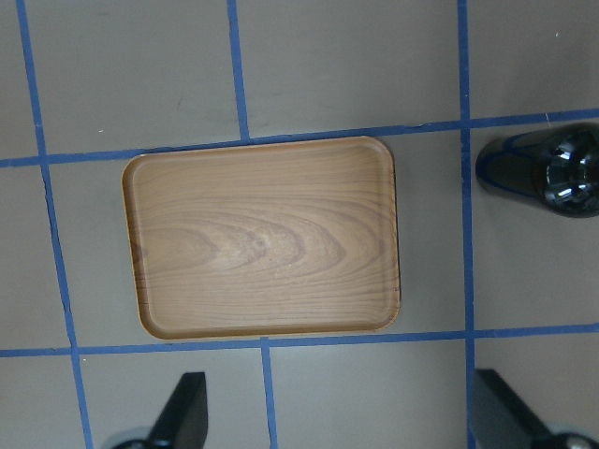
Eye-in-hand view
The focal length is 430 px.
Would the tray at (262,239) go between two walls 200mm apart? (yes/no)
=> no
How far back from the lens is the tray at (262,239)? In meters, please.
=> 0.506m
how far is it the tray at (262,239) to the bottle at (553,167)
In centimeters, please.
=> 30.4cm
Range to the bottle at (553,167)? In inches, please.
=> 12.7in
